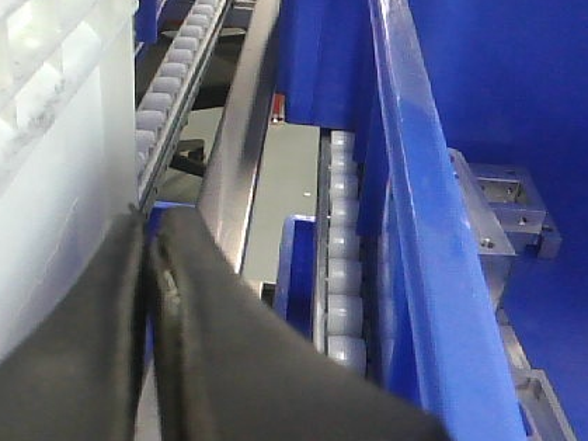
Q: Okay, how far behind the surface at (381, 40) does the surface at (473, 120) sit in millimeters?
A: The additional distance from the camera to the surface at (473, 120), beyond the surface at (381, 40), is 185mm.
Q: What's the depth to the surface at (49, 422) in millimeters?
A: The estimated depth of the surface at (49, 422) from the camera is 60mm.
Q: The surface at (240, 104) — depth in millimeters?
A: Measured from the camera, the surface at (240, 104) is 607mm away.
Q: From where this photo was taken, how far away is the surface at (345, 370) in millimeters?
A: The surface at (345, 370) is at a depth of 70mm.
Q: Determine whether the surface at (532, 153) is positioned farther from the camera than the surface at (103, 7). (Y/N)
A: Y
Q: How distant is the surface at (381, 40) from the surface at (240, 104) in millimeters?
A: A string stretched from the surface at (240, 104) to the surface at (381, 40) would measure 283mm.
